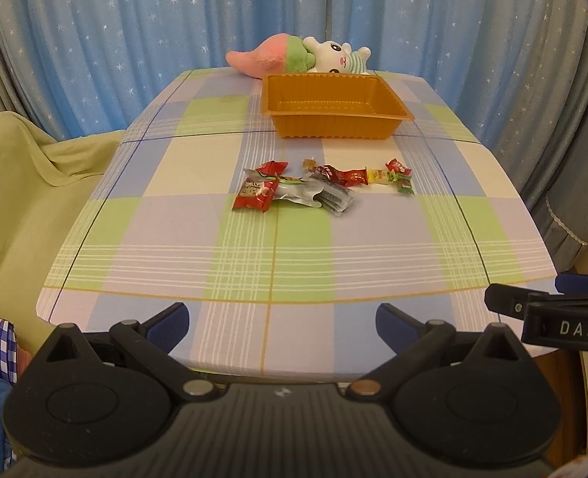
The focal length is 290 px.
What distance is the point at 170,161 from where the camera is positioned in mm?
475

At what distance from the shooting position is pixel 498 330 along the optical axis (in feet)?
0.24

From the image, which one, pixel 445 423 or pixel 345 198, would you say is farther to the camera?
pixel 345 198

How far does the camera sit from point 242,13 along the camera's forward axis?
699 mm

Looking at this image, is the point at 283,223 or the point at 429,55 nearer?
the point at 283,223

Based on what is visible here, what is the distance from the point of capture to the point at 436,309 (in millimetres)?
305

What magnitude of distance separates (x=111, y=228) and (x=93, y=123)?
3.207 ft

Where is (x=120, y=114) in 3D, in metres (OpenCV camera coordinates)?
(-0.723, -0.522, 0.958)

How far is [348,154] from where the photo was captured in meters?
0.49

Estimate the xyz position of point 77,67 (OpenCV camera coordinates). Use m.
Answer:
(-0.867, -0.697, 0.745)

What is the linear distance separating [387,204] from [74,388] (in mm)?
421

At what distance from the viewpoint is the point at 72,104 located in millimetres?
855

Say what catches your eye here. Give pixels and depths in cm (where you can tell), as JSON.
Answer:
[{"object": "silver pouch", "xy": [296, 193], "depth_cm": 39.0}, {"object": "empty orange plastic tray", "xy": [335, 125], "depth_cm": 47.9}, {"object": "checked cloth", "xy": [274, 254], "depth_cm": 35.5}, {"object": "pink-green plush", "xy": [274, 56], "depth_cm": 58.0}, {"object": "green-draped seat", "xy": [29, 177]}]

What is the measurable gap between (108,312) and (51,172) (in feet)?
3.71

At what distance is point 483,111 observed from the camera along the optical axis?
845 millimetres

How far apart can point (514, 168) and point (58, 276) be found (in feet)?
5.68

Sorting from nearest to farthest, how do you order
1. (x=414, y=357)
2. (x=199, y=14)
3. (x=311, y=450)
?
(x=311, y=450)
(x=414, y=357)
(x=199, y=14)

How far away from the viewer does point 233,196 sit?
418 millimetres
